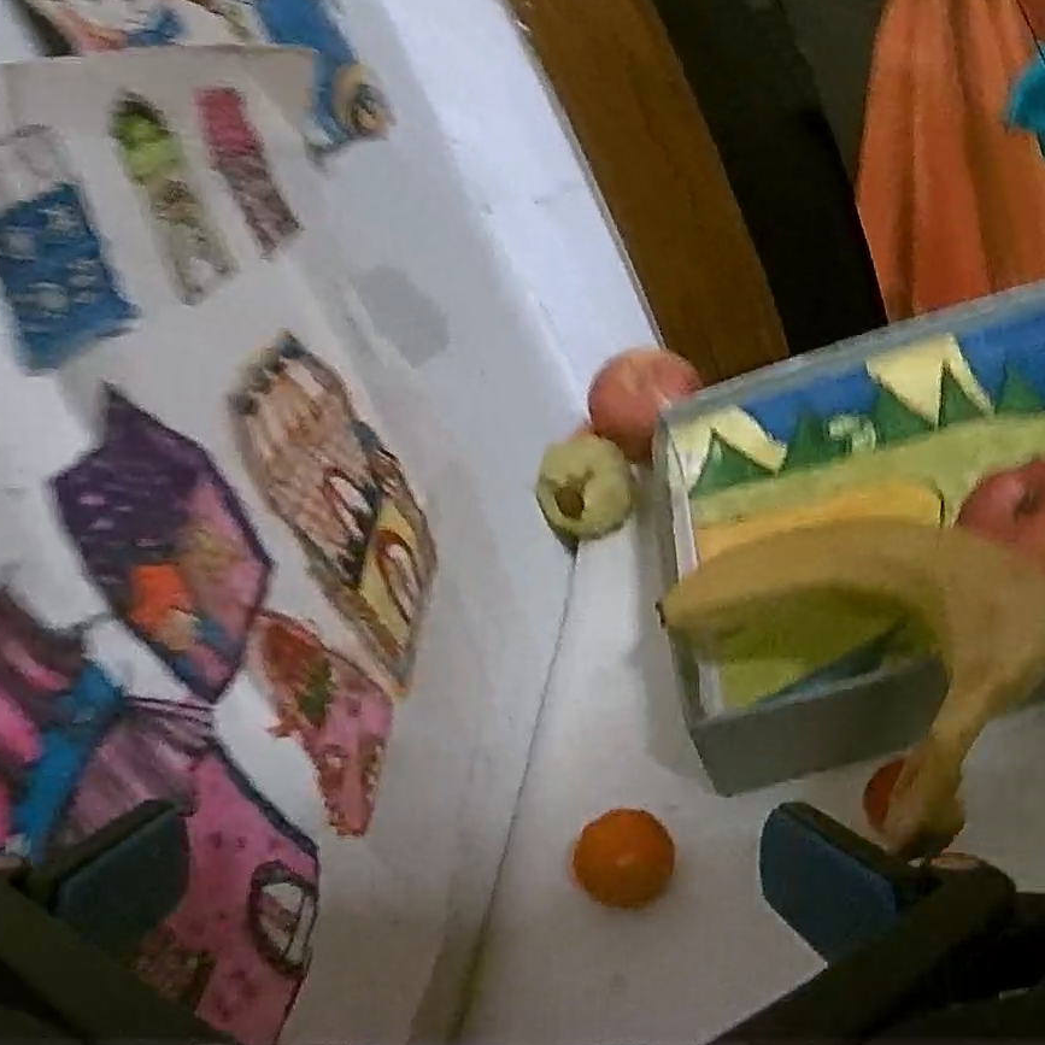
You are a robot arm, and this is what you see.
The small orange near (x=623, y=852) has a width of 1.2 inches.
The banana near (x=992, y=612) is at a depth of 8.0 inches.
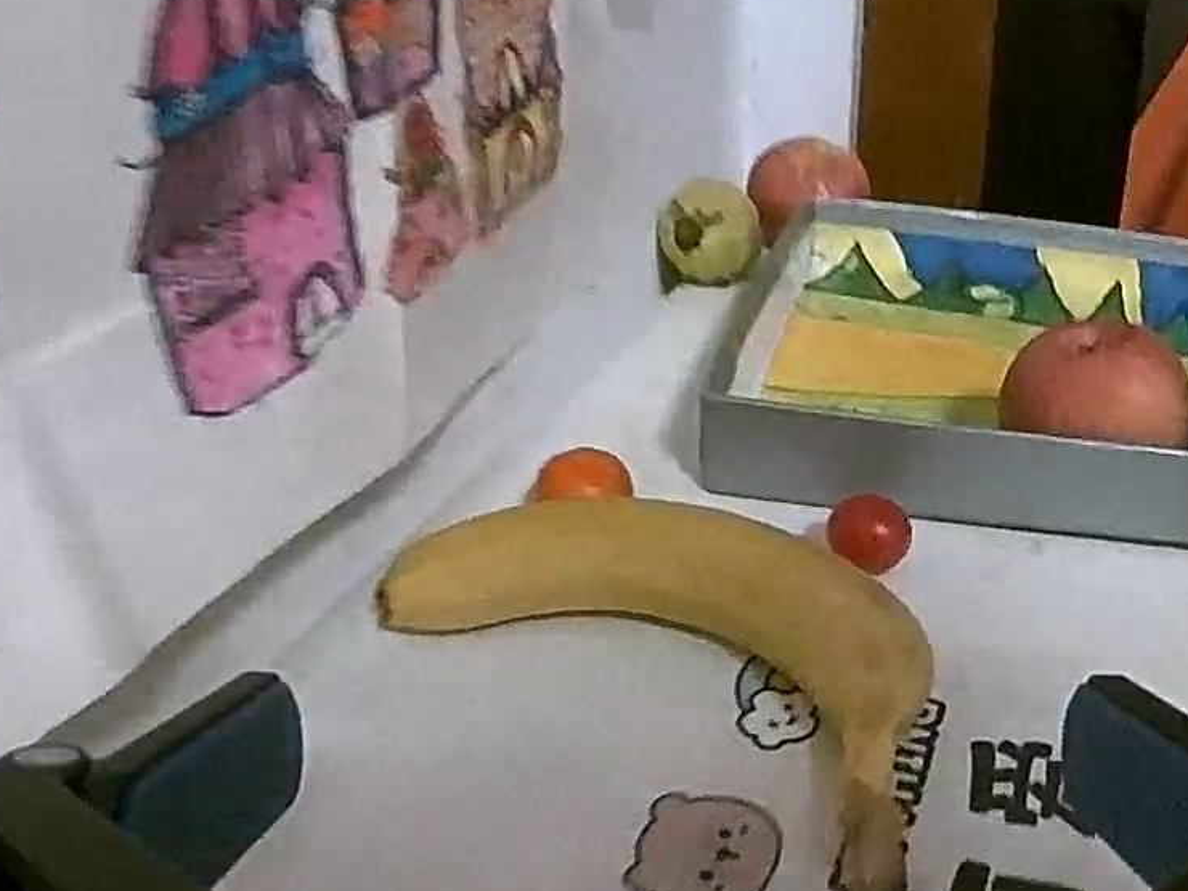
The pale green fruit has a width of 2.0 inches.
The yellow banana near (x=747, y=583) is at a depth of 12.5 inches.
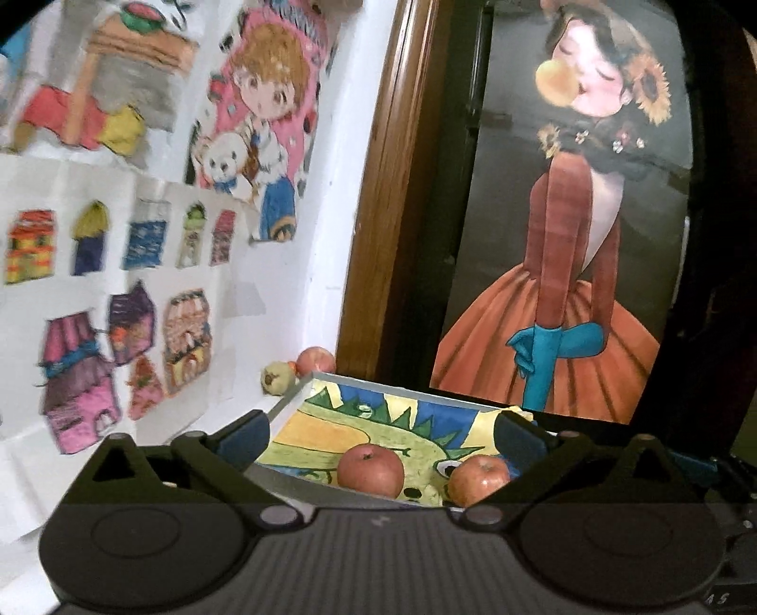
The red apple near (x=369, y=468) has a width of 2.6 inches.
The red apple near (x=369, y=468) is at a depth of 12.6 inches.
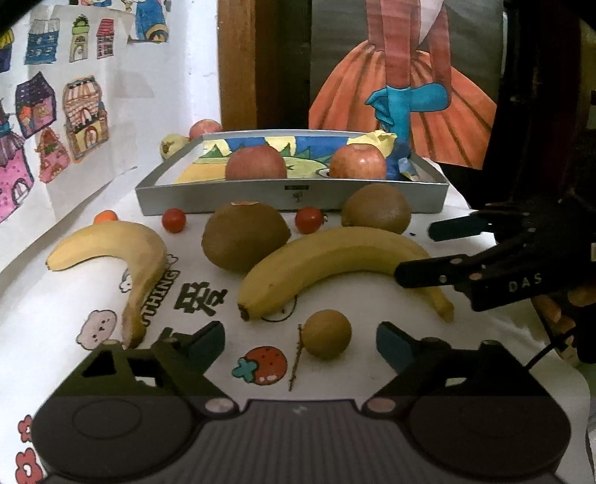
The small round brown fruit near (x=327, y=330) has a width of 1.1 inches.
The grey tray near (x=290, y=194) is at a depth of 10.6 inches.
